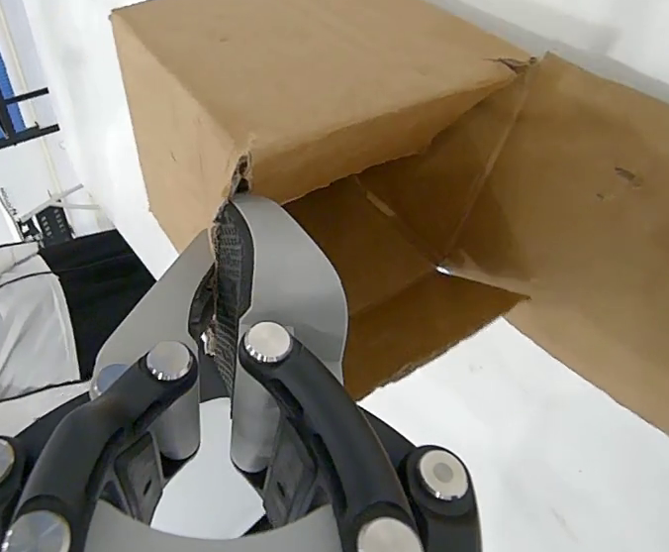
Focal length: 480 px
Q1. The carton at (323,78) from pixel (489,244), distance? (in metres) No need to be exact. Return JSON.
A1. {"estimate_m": 0.07}

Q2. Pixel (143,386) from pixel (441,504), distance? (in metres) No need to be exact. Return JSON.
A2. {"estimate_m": 0.05}

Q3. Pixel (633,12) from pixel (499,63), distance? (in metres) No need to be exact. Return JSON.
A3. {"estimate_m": 0.03}

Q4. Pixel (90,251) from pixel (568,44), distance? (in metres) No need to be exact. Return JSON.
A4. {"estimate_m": 1.03}

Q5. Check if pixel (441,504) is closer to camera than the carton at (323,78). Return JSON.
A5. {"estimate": true}

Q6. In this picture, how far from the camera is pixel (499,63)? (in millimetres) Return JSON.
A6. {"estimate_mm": 123}

